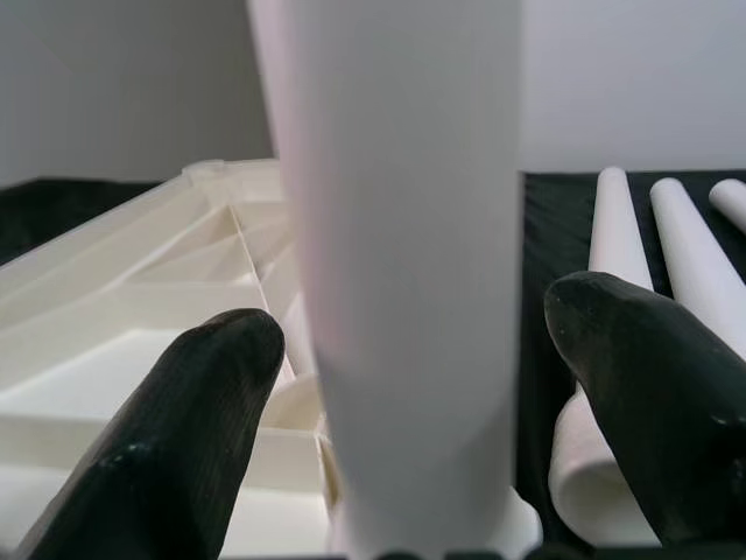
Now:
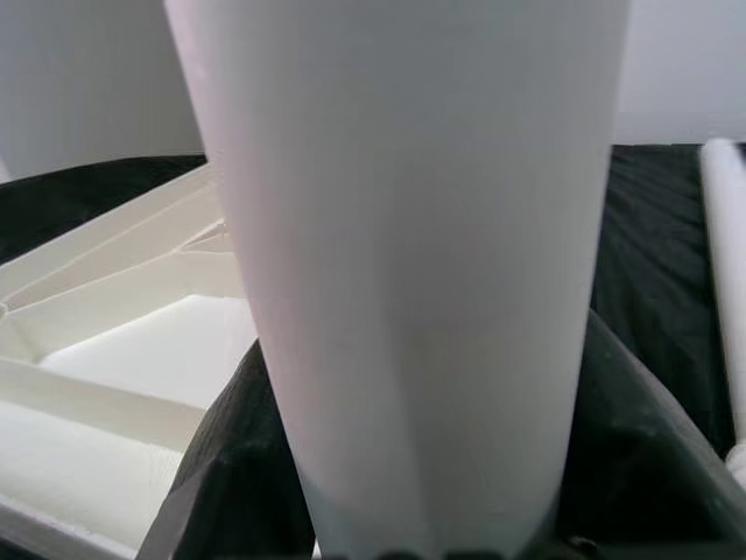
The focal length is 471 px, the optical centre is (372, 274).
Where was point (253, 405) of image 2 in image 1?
on the gripper
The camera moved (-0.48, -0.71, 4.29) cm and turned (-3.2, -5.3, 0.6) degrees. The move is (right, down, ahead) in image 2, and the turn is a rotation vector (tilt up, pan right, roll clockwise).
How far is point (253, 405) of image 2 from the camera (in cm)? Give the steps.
In image 1: it moves with the camera, so can't triangulate
Depth by eye ≈ 6.2 cm
